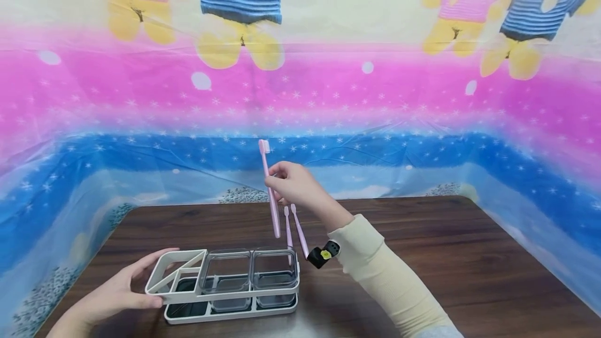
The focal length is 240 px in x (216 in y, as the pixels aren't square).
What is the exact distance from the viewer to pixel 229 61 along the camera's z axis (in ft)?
1.543

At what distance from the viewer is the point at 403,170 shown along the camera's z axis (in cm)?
68.3

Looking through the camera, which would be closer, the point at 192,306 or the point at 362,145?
the point at 192,306

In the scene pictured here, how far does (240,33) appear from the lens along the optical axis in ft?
1.461

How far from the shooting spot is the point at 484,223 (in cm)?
66.6

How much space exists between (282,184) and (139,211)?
0.503 meters

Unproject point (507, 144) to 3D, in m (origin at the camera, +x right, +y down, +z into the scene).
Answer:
(0.528, -0.076, 0.612)

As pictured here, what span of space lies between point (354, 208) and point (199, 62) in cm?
53.5

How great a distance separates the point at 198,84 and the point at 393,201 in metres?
0.617

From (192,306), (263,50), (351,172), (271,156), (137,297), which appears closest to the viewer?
(137,297)

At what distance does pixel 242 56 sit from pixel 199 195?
0.405 metres

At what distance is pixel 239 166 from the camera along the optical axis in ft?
1.989

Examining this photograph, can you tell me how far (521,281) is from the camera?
49.5 centimetres

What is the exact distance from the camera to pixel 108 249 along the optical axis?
508 mm

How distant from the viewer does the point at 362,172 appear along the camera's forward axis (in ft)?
2.210

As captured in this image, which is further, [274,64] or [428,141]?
[428,141]

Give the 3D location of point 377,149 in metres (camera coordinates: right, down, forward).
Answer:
(0.202, -0.065, 0.650)

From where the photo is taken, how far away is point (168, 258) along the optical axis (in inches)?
15.39

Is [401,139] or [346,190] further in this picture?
[346,190]

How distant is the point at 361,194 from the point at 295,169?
42.0 centimetres

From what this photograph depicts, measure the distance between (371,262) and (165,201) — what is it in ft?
1.872

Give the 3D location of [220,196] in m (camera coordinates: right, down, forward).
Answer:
(-0.233, 0.080, 0.649)

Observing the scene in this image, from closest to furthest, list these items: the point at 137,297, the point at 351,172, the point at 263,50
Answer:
1. the point at 137,297
2. the point at 263,50
3. the point at 351,172
